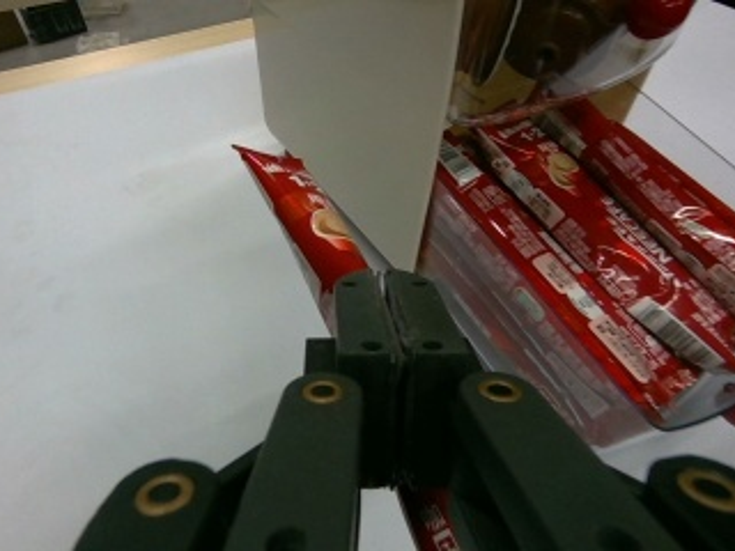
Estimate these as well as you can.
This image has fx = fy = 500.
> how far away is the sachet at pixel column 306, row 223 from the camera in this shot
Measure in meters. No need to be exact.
Close to 0.14 m.
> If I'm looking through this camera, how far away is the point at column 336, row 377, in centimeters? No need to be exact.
Maybe 7 cm.
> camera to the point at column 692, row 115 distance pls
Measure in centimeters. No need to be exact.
About 38 cm.
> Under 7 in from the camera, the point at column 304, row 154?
Nope
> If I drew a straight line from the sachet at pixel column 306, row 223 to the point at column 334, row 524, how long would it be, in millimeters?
Around 96 mm.
